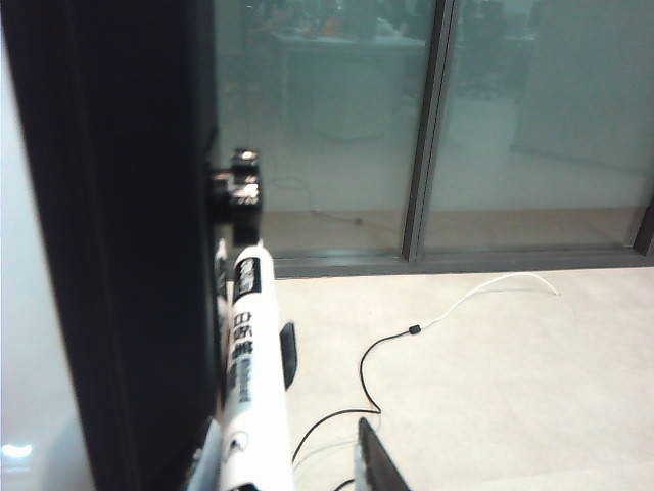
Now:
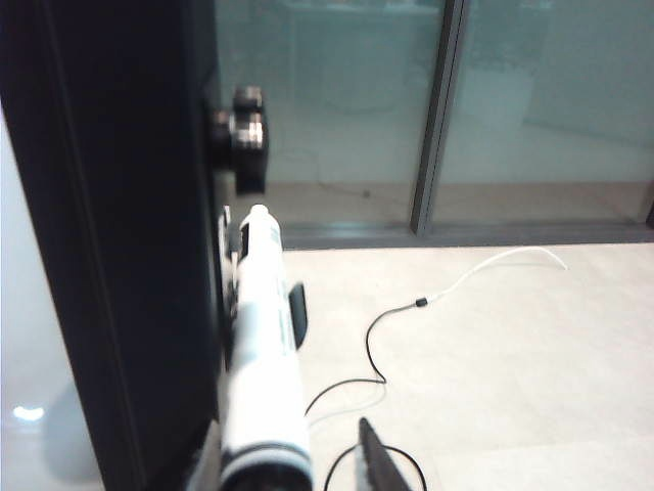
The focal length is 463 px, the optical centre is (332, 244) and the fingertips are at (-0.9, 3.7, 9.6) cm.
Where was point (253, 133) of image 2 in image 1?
[249, 191]
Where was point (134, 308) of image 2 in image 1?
[141, 344]
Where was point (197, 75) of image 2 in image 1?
[202, 144]
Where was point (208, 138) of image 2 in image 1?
[209, 196]
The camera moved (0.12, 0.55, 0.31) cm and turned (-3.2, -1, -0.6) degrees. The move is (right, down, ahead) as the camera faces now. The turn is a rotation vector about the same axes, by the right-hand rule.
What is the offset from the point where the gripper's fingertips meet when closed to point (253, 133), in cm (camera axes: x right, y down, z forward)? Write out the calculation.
In image 1: (249, 191)
Lens distortion: small
With the camera's turn undone = (249, 191) rotated by (3.2, 1, 0.6) degrees = (257, 164)
Shift in y = 164 - 133 = 31 px
Pixels from centre = 164 - 244 = -80 px
Depth = (focal length * move down - pixels from centre * move ahead) / shift = (463 * 0.55 - (-80) * 0.31) / 31 = (254.65 - (-24.8)) / 31 = 279.45 / 31 = 9.0 cm
Right of the camera = (x - centre x) * depth / focal length = (253 - 332) * 9.0 / 463 = -1.5 cm
Down from the camera = (y - centre y) * depth / focal length = (133 - 244) * 9.0 / 463 = -2.2 cm
Offset = (right, down, depth) - fingertips = (-1.5, -2.2, 9.0) - (-0.9, 3.7, 9.6) = (-0.6, -5.9, -0.6) cm
Between the fingers? no
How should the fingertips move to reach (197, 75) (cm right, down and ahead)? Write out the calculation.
In image 1: (202, 144)
Lens distortion: small
With the camera's turn undone = (202, 144) rotated by (3.2, 1, 0.6) degrees = (210, 116)
Shift in y = 116 - 75 = 41 px
Pixels from centre = 116 - 244 = -128 px
Depth = (focal length * move down - pixels from centre * move ahead) / shift = (463 * 0.55 - (-128) * 0.31) / 41 = (254.65 - (-39.68)) / 41 = 294.33 / 41 = 7.2 cm
Right of the camera = (x - centre x) * depth / focal length = (197 - 332) * 7.2 / 463 = -2.1 cm
Down from the camera = (y - centre y) * depth / focal length = (75 - 244) * 7.2 / 463 = -2.6 cm
Offset = (right, down, depth) - fingertips = (-2.1, -2.6, 7.2) - (-0.9, 3.7, 9.6) = (-1.2, -6.3, -2.4) cm
Between the fingers? no
